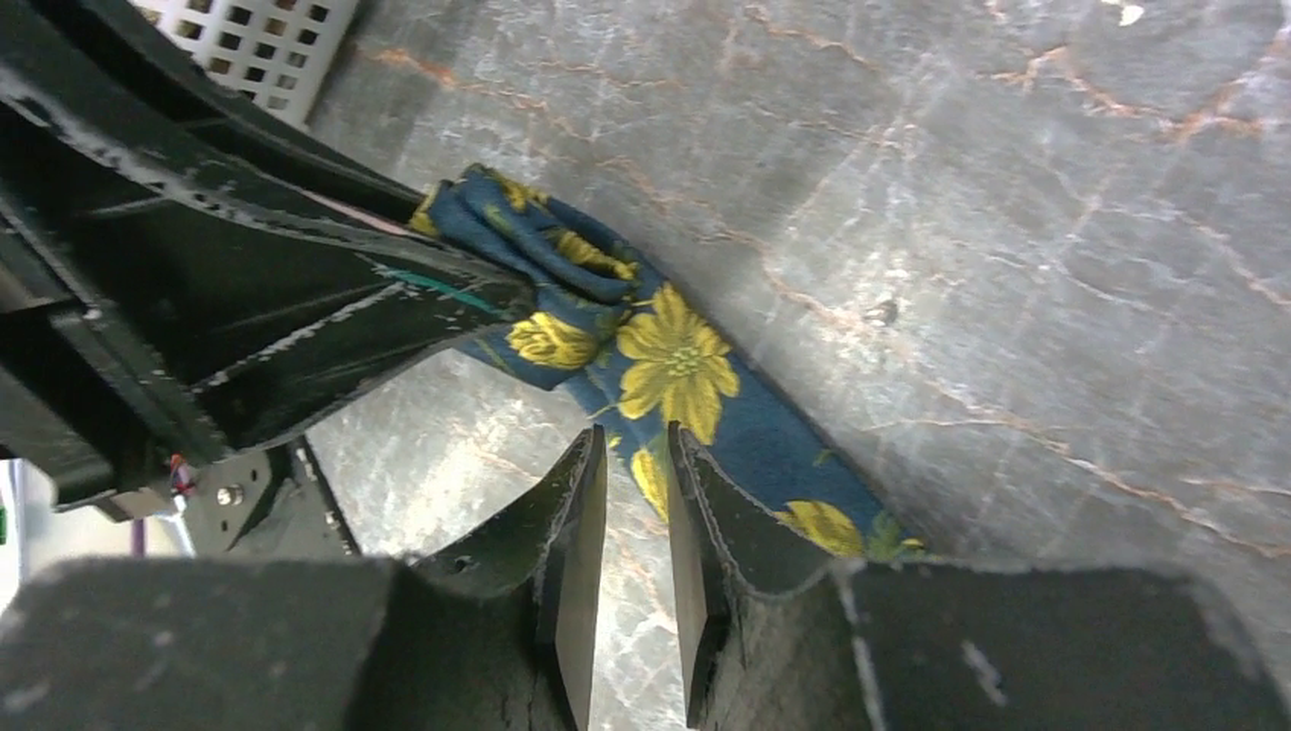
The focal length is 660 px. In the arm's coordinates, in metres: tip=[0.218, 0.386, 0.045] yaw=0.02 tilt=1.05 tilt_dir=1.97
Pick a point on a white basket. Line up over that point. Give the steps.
White basket: at (262, 44)
Where the gripper would land: (711, 434)
Offset right in the image: about -0.167 m
Offset up in the image: about 0.144 m
Image right, in the arm's axes = (cos(yaw), sin(yaw)) = (cos(0.02), sin(0.02)) = (1.000, 0.020)
Image up, in the arm's axes = (-sin(yaw), cos(yaw)) = (-0.020, 1.000)
Move = offset right * image right + offset up * image up = -0.167 * (1.000, 0.020) + 0.144 * (-0.020, 1.000) = (-0.170, 0.141) m
New position = tip + move = (0.218, 0.386) + (-0.170, 0.141) = (0.048, 0.527) m
Distance to move = sqrt((-0.170)^2 + 0.141^2) = 0.221 m
Lined up before moving (within 0.02 m)? 0.221 >= 0.02, so no
